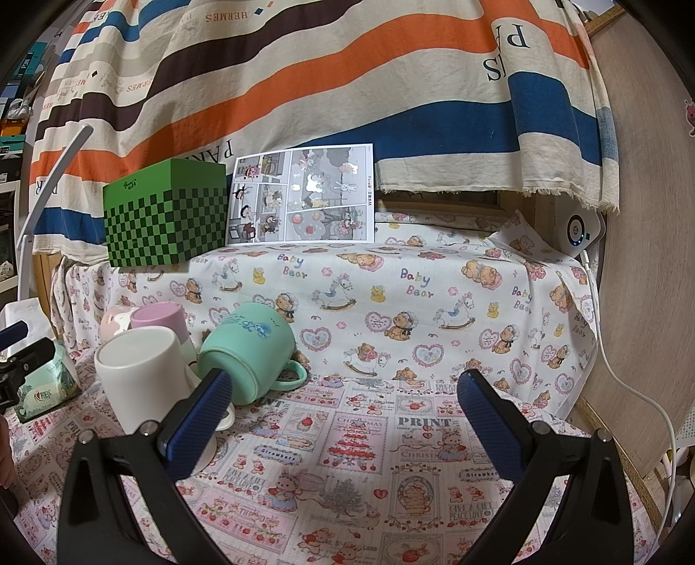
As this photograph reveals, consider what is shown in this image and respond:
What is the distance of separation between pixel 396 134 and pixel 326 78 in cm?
15.3

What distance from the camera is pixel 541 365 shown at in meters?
0.273

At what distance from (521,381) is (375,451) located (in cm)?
19.8

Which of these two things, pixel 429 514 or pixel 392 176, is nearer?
pixel 429 514

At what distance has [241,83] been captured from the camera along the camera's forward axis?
330mm

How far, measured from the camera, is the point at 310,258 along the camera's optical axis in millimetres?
280

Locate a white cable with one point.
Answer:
(642,396)

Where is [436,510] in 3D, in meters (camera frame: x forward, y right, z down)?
(0.137, 0.065, 0.157)

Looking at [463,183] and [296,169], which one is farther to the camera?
[296,169]

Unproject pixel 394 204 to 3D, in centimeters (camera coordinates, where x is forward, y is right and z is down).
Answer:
(37.0, 7.1, -13.0)

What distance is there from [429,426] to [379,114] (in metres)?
0.393

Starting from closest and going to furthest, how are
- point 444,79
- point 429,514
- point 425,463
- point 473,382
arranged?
point 473,382 → point 429,514 → point 425,463 → point 444,79

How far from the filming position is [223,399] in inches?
3.55

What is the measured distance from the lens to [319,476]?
0.576 ft

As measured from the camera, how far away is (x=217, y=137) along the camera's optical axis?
36.6 centimetres

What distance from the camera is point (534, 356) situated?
0.247m

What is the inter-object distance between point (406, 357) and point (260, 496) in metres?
0.217

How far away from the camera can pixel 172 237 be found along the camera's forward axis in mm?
271

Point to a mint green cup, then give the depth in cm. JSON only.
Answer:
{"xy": [248, 352], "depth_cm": 23.5}
